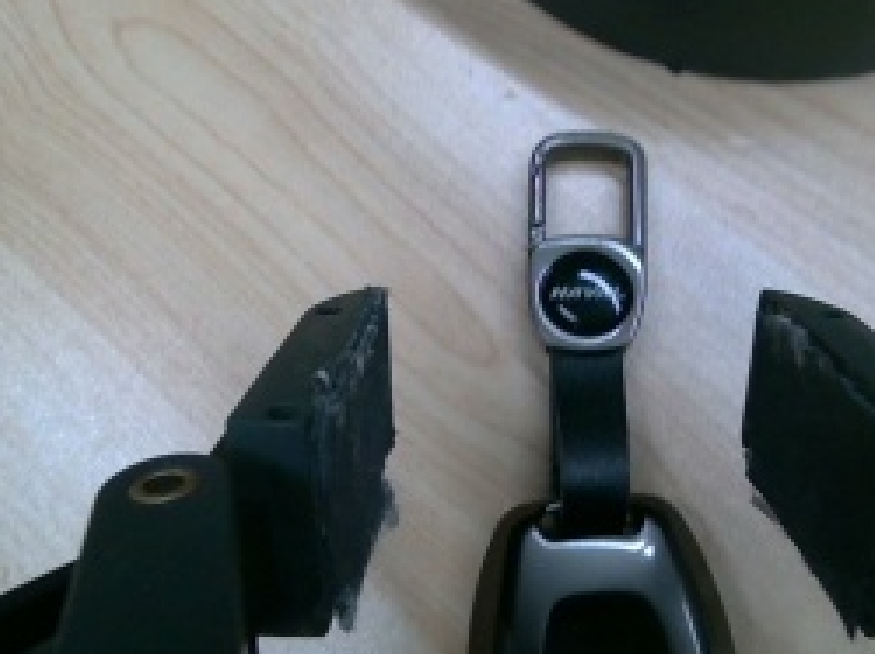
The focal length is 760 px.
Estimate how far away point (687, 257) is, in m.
0.141
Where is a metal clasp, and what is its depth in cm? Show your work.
Location: (586, 264)
Endpoints: (530, 241), (642, 241)
Size in pixels = 642 - 530 = 112 px
Real size ~ 2.0 cm
Depth = focal length * real size / size in pixels = 760 * 2.0 / 112 = 13.6 cm
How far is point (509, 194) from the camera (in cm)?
14.4
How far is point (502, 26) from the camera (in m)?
0.153
